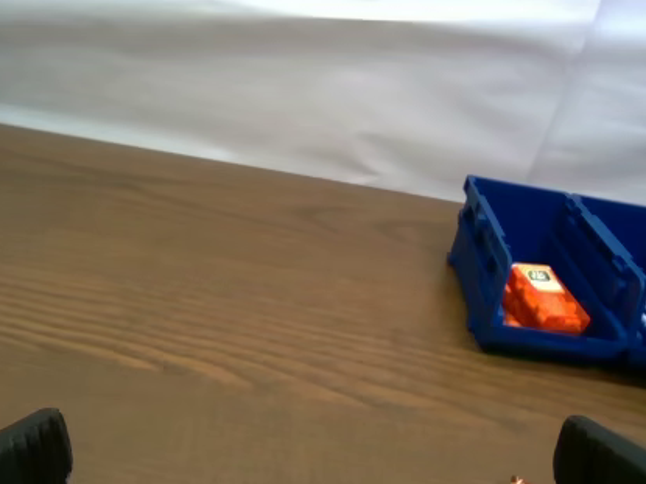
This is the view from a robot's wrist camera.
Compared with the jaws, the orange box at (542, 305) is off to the right.
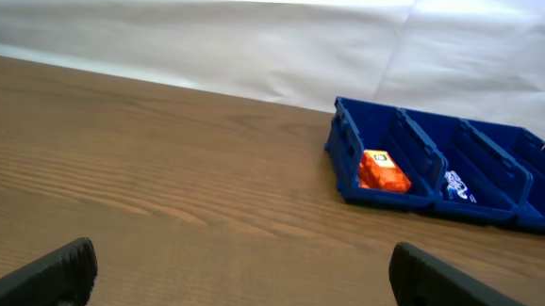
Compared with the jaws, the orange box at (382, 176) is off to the right.
